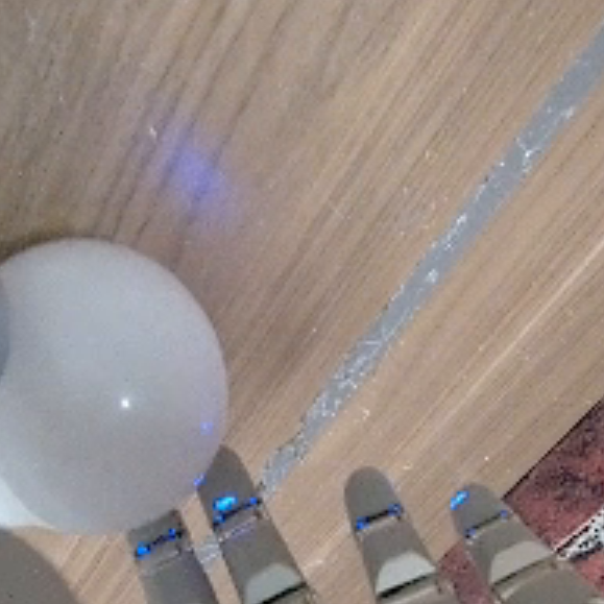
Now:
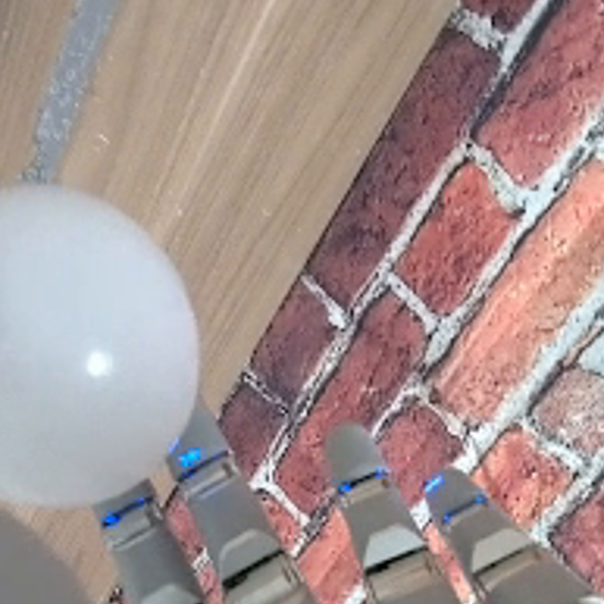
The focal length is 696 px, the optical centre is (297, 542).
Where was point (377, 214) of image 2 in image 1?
[600, 464]
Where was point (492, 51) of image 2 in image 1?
out of view
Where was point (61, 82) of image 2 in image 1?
[351, 362]
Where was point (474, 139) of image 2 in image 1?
out of view
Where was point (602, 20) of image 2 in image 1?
out of view
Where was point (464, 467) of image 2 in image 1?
out of view
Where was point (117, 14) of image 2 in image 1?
[428, 299]
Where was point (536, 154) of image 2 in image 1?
out of view
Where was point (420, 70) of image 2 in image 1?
out of view
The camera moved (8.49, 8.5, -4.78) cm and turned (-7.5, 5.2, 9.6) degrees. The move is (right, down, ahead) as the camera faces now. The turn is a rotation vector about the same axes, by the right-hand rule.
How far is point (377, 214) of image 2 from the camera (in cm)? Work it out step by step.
Same point in image 1: (600, 464)
Lens distortion: small, but non-square pixels can throw off triangulation
Estimated depth: about 51.3 cm
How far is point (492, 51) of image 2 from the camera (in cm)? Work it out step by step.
Same point in image 1: out of view, so can't triangulate
Estimated depth: about 45.0 cm
